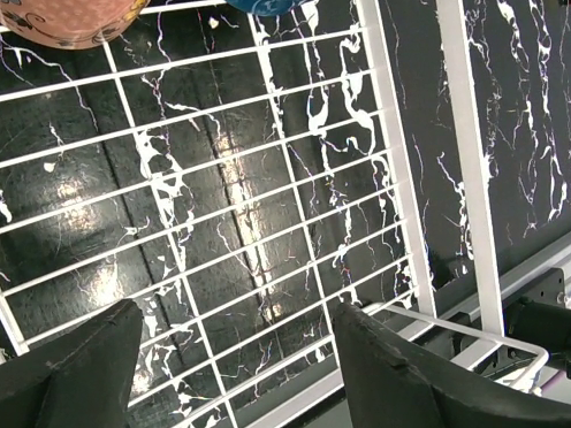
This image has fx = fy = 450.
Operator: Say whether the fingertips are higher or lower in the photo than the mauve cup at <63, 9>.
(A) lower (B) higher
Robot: A
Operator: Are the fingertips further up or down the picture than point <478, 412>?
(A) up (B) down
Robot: A
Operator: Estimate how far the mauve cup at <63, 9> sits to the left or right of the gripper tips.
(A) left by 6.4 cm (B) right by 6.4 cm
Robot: A
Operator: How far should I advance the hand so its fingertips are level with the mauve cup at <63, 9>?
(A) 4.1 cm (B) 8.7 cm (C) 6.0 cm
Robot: B
